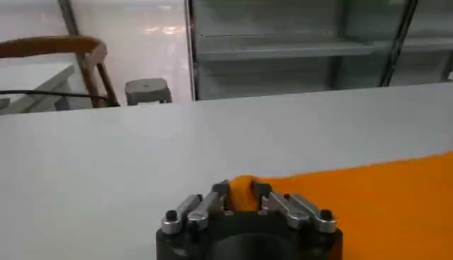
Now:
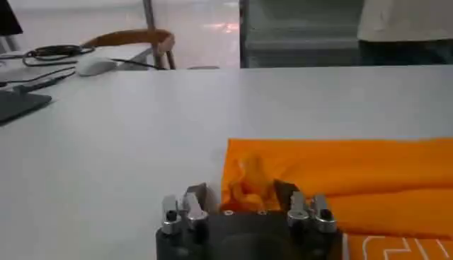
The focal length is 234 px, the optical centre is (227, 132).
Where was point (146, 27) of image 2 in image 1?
[66, 31]
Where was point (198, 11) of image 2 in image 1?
[133, 14]
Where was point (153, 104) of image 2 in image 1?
[79, 202]
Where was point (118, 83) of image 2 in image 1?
[8, 146]
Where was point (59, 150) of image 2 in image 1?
out of view
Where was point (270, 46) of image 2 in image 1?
[225, 56]
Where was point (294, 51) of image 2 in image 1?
[246, 59]
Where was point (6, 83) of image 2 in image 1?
out of view
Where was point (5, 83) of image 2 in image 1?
out of view
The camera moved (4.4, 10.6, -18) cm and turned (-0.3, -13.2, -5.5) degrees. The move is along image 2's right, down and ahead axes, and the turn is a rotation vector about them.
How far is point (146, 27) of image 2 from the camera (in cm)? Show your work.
Same point in image 1: (66, 31)
Lens distortion: small
With the camera's turn undone = (66, 31) rotated by (0.3, 13.2, 5.5) degrees = (144, 30)
Shift in y = 30 - 27 = 3 px, too small to triangulate
Depth ~ 180.0 cm
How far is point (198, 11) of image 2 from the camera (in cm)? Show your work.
Same point in image 1: (133, 14)
Lens distortion: small
With the camera's turn undone = (133, 14) rotated by (0.3, 13.2, 5.5) degrees = (202, 14)
Shift in x = 202 - 198 = 4 px, too small to triangulate
Depth ~ 170.4 cm
